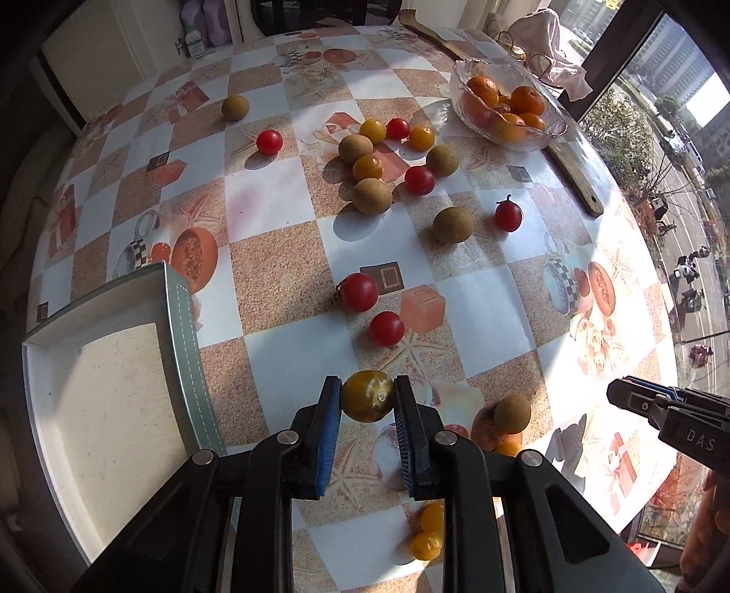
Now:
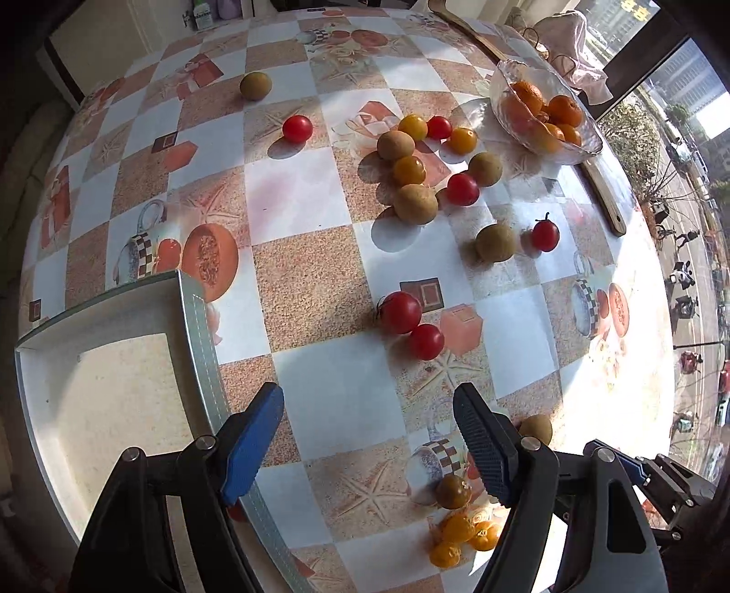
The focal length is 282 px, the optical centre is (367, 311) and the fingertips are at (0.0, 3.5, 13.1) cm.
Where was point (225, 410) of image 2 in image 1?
[203, 390]
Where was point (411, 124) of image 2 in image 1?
[370, 127]
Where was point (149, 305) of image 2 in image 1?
[141, 298]
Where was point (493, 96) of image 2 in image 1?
[453, 95]
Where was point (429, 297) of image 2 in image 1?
[388, 279]
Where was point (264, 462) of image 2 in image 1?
[237, 440]
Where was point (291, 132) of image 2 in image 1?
[264, 145]
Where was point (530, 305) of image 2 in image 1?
[497, 284]
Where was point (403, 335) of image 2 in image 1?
[362, 315]
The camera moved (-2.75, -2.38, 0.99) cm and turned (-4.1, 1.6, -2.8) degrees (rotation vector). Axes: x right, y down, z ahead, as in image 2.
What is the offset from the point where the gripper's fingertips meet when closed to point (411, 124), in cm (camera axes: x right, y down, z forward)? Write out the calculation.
Same point in image 1: (370, 127)
Lens distortion: too large to triangulate
Estimated depth ≈ 16.7 cm
Right of the camera ≈ 3.2 cm
Down from the camera ≈ -13.3 cm
From the fingertips = (right, down, depth) - fingertips = (3.2, -13.3, 16.7) - (0.0, 3.5, 13.1) = (3.2, -16.8, 3.6) cm
Between the fingers? no
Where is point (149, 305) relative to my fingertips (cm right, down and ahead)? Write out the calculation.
Same point in image 1: (141, 298)
Lens distortion: too large to triangulate
Estimated depth ≈ 13.9 cm
Right of the camera ≈ -13.7 cm
Down from the camera ≈ -0.4 cm
From the fingertips = (right, down, depth) - fingertips = (-13.7, -0.4, 13.9) - (0.0, 3.5, 13.1) = (-13.7, -3.9, 0.8) cm
Between the fingers? no
